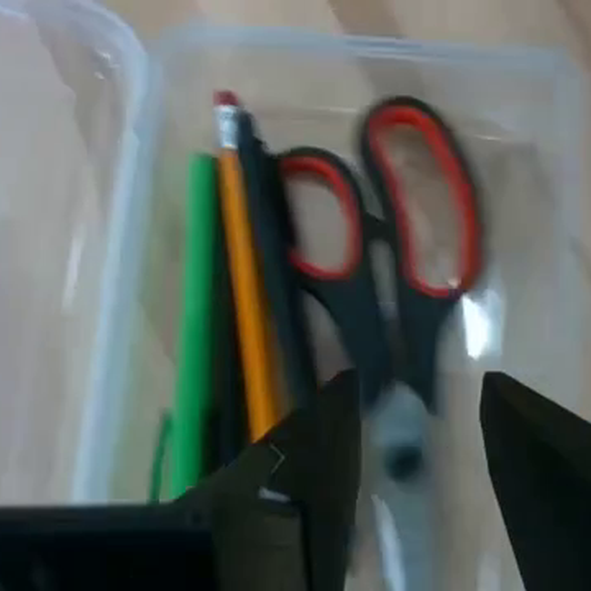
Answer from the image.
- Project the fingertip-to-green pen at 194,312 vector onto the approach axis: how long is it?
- About 6.3 cm along the axis.
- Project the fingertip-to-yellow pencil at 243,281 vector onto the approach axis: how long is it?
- About 6.3 cm along the axis.
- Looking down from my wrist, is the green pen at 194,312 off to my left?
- yep
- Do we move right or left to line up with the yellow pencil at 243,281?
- Left, as far as I can tell.
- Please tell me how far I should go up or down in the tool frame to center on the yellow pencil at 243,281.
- Roughly 0.4 cm up.
